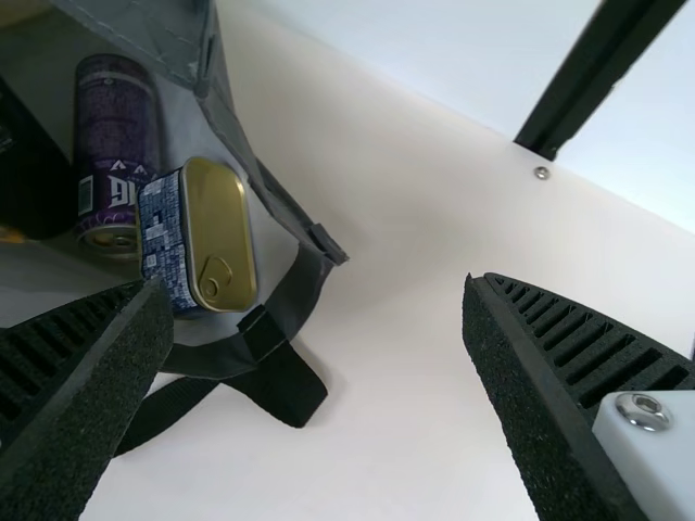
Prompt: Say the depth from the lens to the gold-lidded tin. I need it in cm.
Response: 28.3 cm

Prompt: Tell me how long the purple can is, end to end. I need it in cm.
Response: 15.4 cm

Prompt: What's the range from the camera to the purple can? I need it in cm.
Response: 28.9 cm

